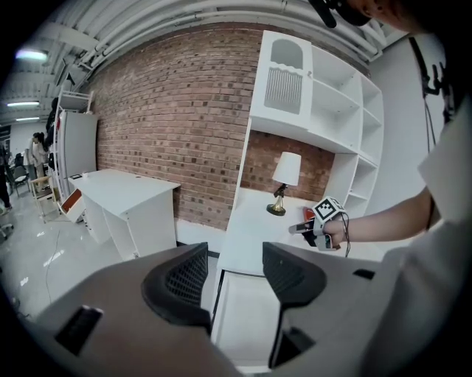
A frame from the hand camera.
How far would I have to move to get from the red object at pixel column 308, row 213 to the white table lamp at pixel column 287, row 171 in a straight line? About 36.2 cm.
